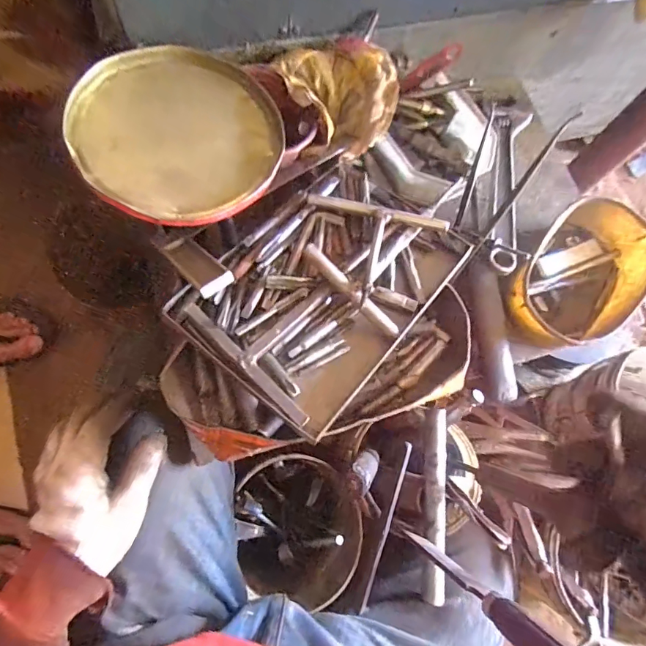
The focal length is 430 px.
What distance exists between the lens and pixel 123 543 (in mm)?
368

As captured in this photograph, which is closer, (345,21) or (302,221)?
(302,221)

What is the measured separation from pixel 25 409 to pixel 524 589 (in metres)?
0.859

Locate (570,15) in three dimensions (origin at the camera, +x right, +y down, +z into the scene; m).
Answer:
(0.311, -0.386, 0.537)

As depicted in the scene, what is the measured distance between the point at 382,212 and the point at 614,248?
33.3 cm

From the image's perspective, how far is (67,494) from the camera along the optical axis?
1.128 feet

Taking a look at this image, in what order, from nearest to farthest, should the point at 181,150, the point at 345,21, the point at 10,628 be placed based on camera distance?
the point at 10,628 < the point at 181,150 < the point at 345,21

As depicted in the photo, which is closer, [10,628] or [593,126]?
[10,628]

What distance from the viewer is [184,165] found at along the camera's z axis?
40.0cm

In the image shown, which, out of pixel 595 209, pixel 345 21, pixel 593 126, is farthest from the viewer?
pixel 593 126

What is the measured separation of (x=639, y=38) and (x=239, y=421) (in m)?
0.770

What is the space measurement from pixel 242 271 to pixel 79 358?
1.546 ft

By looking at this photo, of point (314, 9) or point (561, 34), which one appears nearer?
point (314, 9)

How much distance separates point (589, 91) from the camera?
0.712 meters

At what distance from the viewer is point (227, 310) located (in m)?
0.356

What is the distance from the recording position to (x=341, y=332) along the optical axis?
371 millimetres

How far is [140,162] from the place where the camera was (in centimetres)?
38.5

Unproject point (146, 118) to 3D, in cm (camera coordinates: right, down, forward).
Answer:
(-16.3, -19.0, 39.7)

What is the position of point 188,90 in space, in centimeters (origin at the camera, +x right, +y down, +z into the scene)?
(-13.0, -22.5, 41.5)

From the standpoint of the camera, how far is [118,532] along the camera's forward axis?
1.193 ft

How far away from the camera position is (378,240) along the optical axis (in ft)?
1.255

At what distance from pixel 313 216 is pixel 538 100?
50.0 cm

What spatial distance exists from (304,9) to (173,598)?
58.5 centimetres
